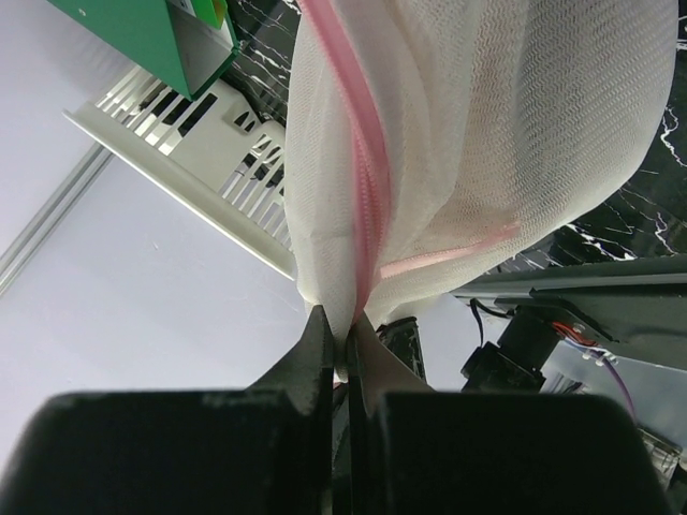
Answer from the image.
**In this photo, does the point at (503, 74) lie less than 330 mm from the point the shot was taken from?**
Yes.

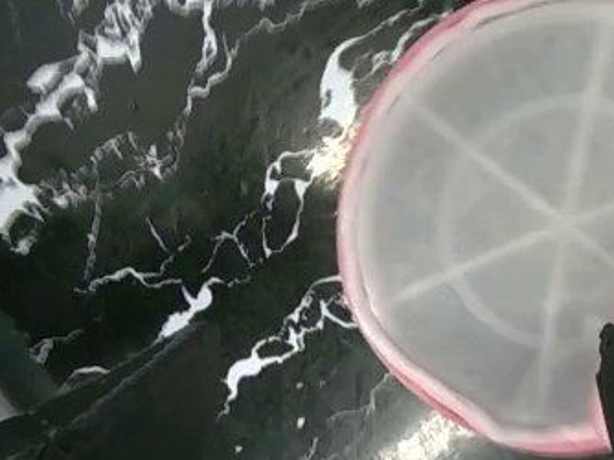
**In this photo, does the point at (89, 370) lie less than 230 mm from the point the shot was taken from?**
No.

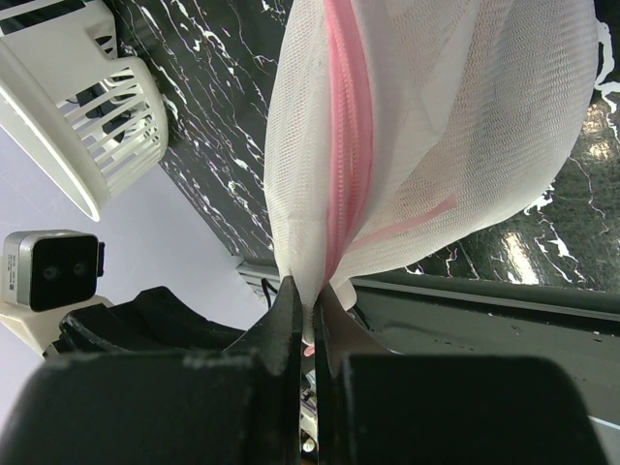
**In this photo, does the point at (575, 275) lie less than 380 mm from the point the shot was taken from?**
Yes.

